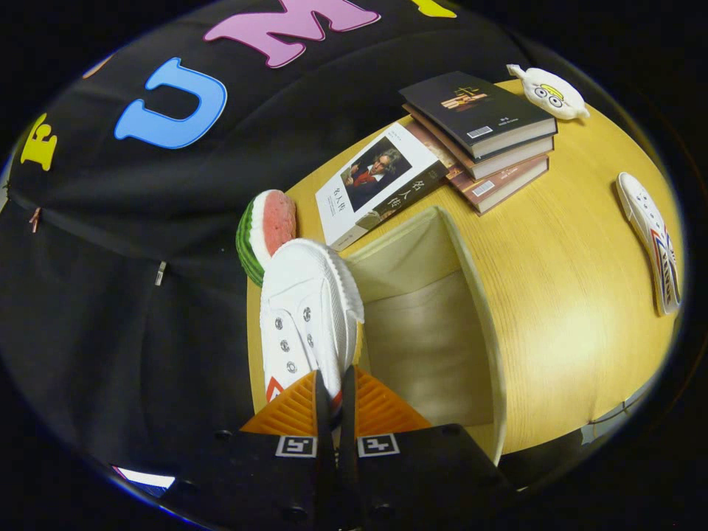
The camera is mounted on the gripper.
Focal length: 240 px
Looking through the camera, the point at (172, 320) is about 71.1 centimetres away.
Measured from the camera, the point at (532, 300) is 25.2 centimetres away.
Straight-line distance, the white book at (375, 184) to the point at (486, 386): 38.9 centimetres.
The white book at (375, 184) has a depth from the camera of 39.0 centimetres.
